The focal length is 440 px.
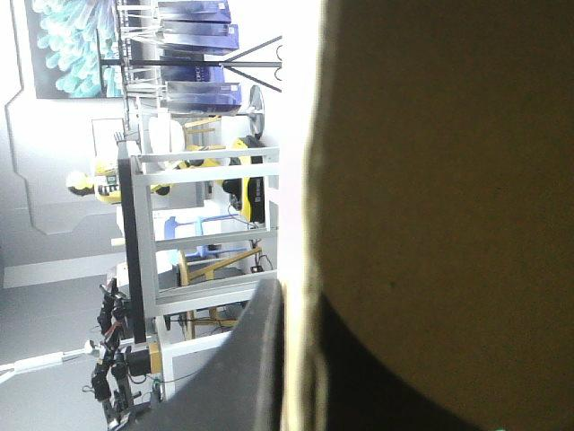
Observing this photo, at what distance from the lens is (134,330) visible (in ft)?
6.26

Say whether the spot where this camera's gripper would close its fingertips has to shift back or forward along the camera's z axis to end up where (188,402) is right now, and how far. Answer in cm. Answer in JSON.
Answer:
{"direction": "back", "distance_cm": 5.5}

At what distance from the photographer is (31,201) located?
5188 mm

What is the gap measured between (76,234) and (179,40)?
3.98 meters

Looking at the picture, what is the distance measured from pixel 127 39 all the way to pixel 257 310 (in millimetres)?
2438

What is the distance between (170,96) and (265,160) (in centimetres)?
105.8

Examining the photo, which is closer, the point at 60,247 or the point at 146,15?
the point at 146,15

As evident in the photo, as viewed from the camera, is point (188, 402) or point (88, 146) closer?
point (188, 402)

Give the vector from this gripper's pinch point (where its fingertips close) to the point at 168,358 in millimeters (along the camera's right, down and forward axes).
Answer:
(-496, 680, 1799)

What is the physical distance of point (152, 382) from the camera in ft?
6.57

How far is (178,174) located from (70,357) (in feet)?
3.47

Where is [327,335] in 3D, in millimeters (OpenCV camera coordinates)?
(9, 27, 86)

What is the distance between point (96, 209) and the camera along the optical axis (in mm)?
5387

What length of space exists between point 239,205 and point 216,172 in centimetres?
184.1

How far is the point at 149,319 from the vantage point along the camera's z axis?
2.01 m

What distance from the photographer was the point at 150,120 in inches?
143.76

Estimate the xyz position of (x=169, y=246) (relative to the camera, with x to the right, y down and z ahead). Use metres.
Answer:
(-0.772, 0.359, 3.001)

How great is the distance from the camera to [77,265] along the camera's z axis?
539.9cm

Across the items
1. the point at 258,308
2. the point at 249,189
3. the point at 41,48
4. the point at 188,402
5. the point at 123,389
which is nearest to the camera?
the point at 188,402

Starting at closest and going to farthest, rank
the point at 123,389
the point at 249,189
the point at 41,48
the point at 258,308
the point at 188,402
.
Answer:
the point at 188,402 → the point at 258,308 → the point at 123,389 → the point at 249,189 → the point at 41,48

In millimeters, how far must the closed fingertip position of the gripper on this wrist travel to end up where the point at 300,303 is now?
22

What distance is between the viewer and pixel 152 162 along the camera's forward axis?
8.958ft

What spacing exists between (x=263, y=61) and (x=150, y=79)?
61.4 centimetres

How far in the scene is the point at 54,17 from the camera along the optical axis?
4.81 m

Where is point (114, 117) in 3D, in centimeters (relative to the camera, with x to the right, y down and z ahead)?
(-196.9, -88.8, 520.2)

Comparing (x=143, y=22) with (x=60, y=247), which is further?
(x=60, y=247)

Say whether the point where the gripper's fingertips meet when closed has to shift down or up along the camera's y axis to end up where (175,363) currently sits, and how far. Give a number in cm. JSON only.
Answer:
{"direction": "down", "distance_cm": 73.0}
